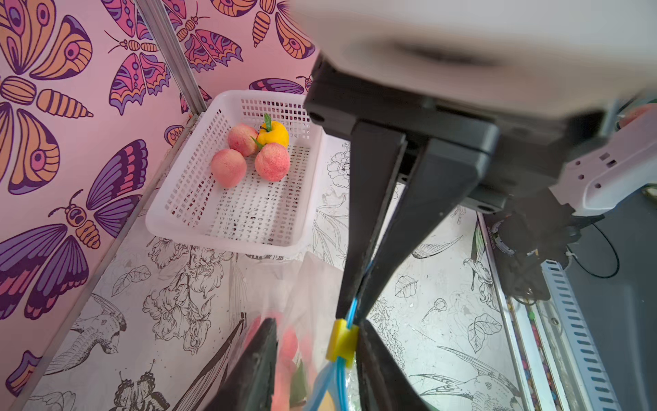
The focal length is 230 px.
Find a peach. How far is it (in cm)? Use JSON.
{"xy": [229, 163], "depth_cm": 46.3}
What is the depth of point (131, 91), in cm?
48.2
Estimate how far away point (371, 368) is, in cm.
7.1
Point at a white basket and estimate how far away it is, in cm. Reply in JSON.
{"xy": [256, 217], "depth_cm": 47.7}
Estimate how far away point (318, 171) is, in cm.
40.4
